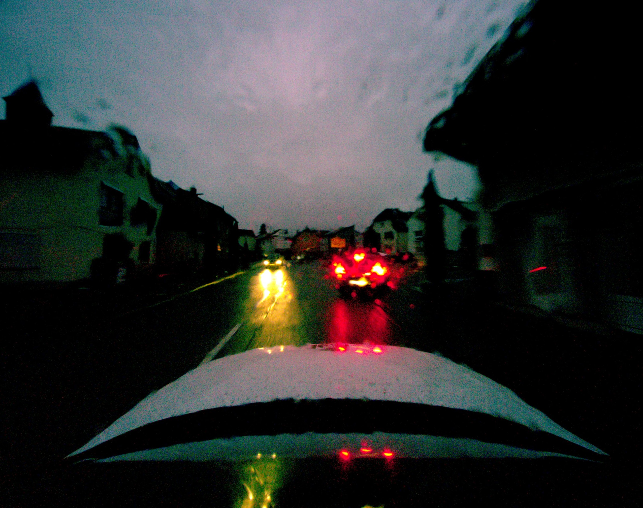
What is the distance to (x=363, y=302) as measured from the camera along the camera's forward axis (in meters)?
7.70

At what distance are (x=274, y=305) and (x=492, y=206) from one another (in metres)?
6.52

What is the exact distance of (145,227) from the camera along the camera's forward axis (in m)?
16.9

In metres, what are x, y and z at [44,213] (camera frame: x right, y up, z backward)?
(-12.45, 1.69, -10.64)

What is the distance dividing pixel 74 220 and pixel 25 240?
1.86 m

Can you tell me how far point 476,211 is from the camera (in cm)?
690

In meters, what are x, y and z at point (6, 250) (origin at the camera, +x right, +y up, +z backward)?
(-13.56, 0.09, -10.19)

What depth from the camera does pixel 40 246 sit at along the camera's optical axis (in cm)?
1056

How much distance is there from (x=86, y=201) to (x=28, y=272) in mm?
3710

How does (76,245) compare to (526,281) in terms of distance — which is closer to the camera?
(526,281)

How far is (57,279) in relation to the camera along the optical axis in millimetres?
10703

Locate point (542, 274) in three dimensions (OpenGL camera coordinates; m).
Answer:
(4.65, -0.47, -5.17)

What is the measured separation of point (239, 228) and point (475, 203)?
17.7 metres

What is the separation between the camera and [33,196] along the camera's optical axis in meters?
10.5

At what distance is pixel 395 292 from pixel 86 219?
14436 mm

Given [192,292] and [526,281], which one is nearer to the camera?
[526,281]

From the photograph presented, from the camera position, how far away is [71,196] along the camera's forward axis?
1095 cm

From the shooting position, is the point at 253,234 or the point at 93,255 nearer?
the point at 93,255

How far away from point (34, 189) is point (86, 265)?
12.2 ft

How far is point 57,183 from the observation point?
35.4ft

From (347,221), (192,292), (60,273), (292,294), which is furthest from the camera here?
(347,221)

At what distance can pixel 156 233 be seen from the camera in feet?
62.0

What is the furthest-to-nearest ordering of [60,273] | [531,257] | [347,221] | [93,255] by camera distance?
[347,221] → [93,255] → [60,273] → [531,257]
